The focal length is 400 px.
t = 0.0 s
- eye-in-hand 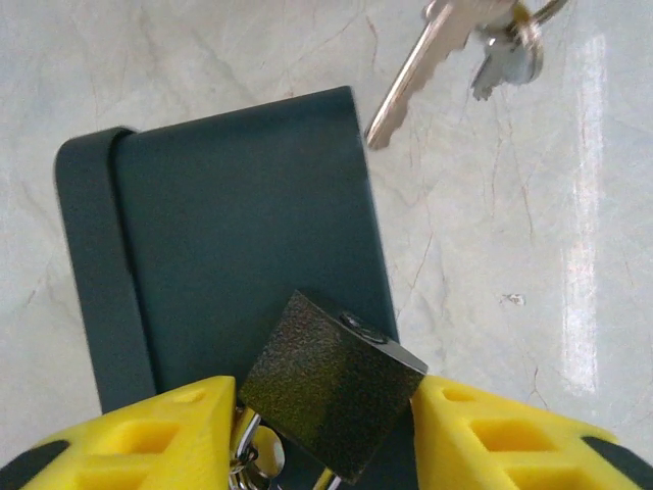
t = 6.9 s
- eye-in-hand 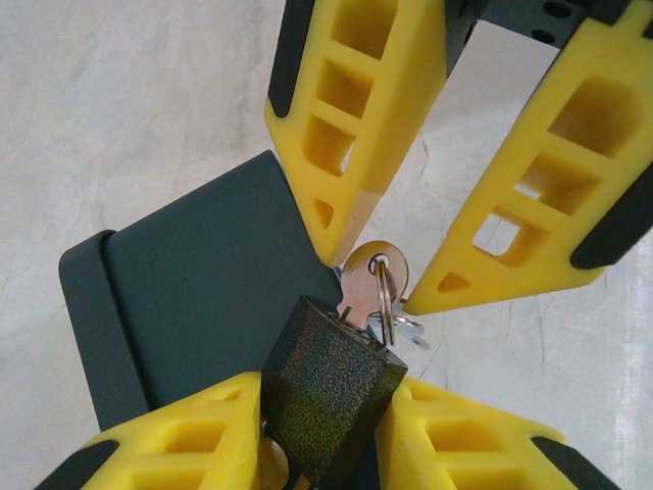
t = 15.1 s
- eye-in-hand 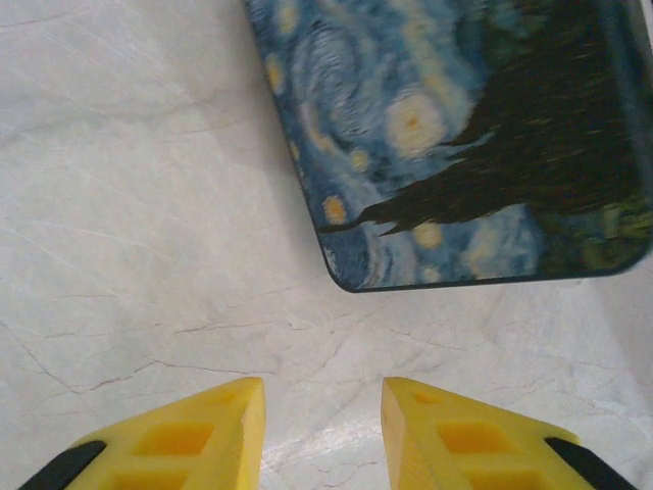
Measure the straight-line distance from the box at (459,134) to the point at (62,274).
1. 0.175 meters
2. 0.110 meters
1
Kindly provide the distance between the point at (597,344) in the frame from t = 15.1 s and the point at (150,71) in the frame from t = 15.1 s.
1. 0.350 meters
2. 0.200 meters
1
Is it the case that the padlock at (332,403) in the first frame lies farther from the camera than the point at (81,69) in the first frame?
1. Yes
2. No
2
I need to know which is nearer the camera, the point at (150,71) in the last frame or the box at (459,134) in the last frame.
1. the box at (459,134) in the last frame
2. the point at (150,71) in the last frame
1
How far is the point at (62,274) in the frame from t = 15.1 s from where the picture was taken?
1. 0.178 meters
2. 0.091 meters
1
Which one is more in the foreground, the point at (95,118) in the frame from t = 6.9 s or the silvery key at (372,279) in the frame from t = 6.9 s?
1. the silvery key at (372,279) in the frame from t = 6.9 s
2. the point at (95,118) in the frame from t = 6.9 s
1
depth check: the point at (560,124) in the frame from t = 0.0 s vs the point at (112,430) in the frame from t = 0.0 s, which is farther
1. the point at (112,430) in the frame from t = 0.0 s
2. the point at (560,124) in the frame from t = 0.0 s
2
